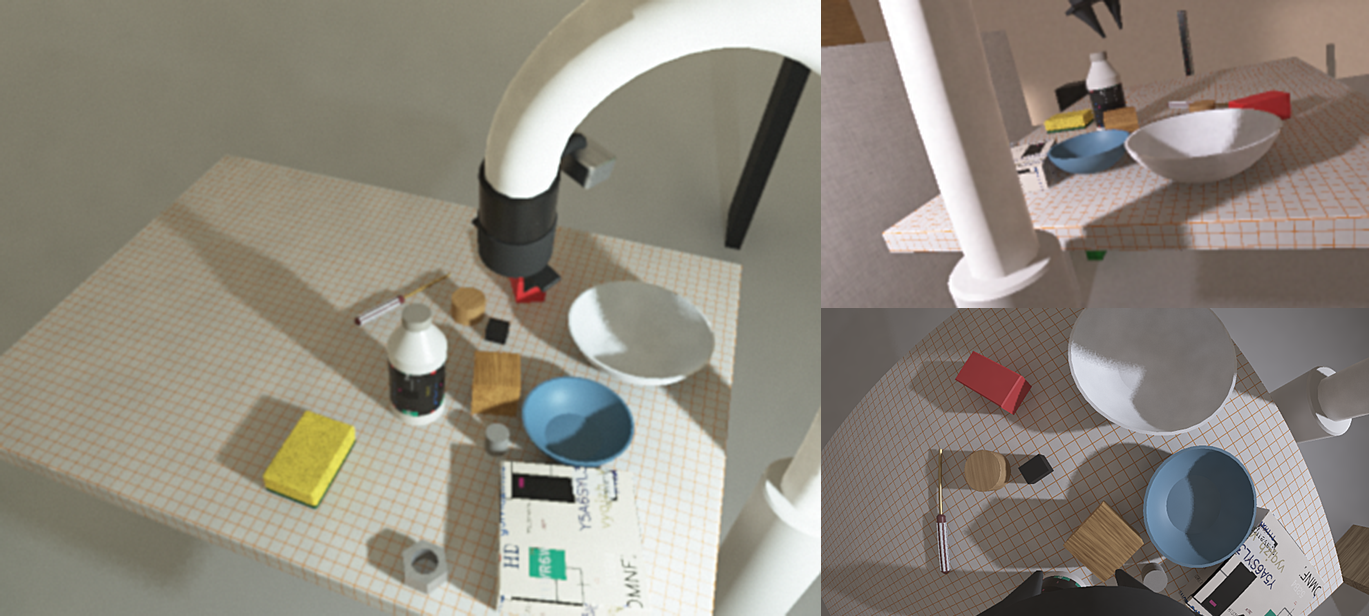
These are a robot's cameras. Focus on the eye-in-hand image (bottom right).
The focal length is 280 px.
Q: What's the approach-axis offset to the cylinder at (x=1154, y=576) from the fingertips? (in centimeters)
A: 11.2 centimeters.
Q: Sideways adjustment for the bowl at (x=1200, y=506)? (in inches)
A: Right: 5.3 inches.
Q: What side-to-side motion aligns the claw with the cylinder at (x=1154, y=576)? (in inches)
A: Right: 3.2 inches.
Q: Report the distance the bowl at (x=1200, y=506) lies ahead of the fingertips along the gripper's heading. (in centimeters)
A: 14.0 centimeters.
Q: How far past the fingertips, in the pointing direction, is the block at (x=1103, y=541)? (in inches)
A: 4.2 inches.
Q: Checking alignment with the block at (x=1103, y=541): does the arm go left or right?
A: Right.
